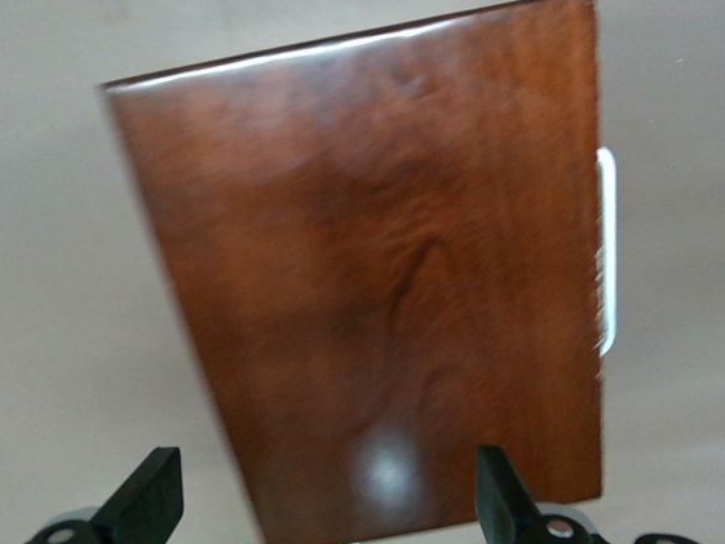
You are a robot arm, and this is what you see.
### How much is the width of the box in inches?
Around 9.8in.

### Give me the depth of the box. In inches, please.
Around 11.7in.

